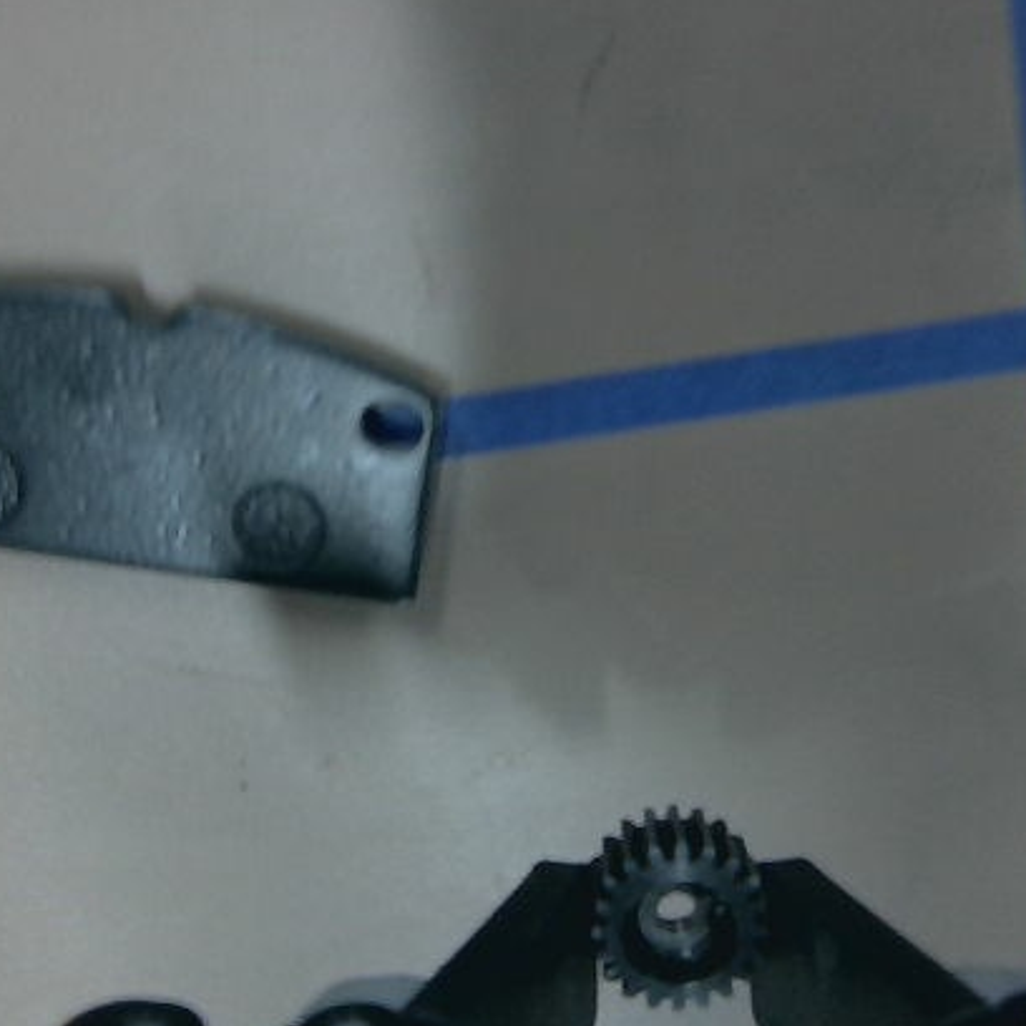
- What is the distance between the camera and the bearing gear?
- 0.149 m
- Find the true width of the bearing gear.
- 0.020 m
